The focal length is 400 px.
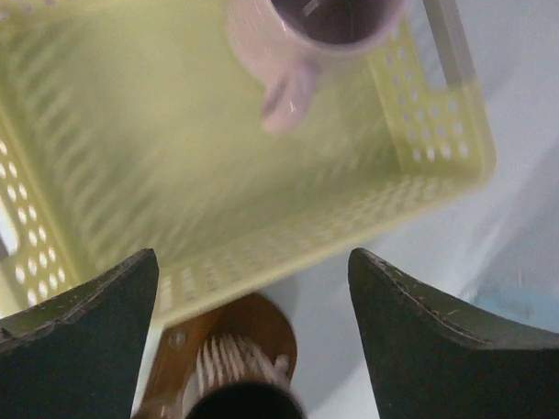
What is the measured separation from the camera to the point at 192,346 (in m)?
0.271

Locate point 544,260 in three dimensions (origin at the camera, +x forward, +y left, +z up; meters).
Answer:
(0.374, -0.241, -0.047)

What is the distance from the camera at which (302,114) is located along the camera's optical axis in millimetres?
231

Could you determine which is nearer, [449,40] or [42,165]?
[449,40]

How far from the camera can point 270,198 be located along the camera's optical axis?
0.303 meters

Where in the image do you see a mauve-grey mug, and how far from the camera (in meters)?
(319, 24), 0.297 meters

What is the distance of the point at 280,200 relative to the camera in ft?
1.001

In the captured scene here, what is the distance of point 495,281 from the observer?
0.362 m

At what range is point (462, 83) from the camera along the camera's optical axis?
0.803ft

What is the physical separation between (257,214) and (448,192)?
0.133 meters

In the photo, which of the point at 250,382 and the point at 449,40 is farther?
the point at 449,40

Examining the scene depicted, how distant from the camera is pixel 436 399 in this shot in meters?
0.080

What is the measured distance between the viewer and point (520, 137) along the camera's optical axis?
35.7cm

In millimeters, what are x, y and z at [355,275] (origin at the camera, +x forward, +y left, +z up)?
(142, -27, -23)

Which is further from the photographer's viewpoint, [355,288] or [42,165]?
[42,165]

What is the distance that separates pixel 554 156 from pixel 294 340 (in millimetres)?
287

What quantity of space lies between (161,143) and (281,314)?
151mm

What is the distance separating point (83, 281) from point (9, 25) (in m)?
0.177
